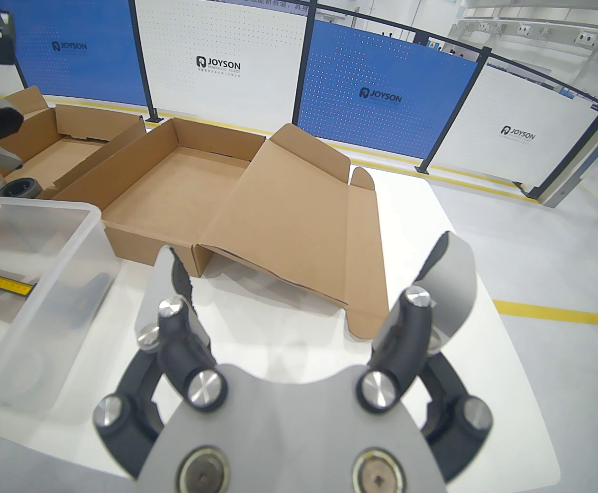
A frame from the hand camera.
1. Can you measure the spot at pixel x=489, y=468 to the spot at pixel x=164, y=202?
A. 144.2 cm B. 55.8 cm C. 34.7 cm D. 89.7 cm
B. 55.8 cm
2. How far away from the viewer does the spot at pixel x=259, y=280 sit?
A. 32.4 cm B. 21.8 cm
A. 32.4 cm
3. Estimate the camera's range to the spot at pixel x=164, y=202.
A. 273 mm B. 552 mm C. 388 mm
C. 388 mm
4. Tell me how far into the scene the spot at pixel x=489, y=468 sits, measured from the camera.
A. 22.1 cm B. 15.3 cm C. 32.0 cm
A. 22.1 cm
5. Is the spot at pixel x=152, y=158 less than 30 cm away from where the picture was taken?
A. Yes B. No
B. No
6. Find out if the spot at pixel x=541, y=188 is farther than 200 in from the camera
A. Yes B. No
B. No
